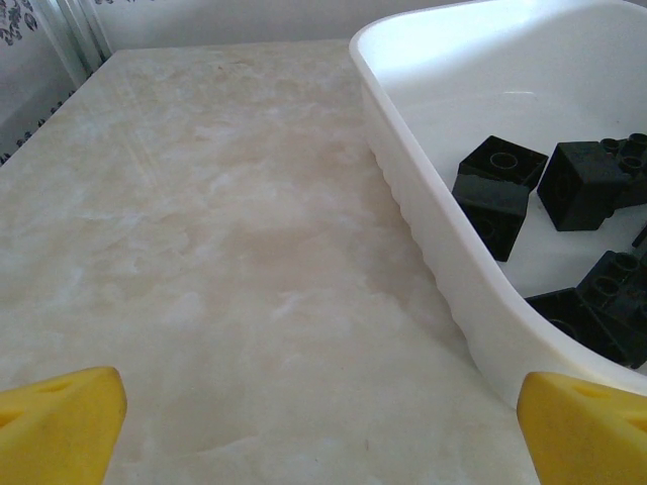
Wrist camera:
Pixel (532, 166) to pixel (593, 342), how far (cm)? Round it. 9cm
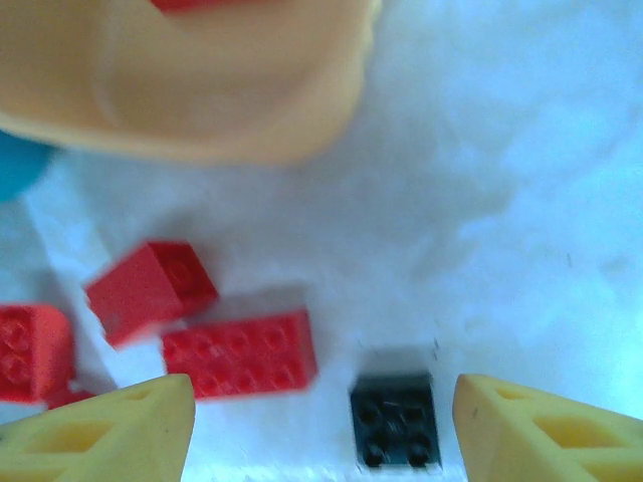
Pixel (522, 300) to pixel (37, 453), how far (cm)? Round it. 16cm
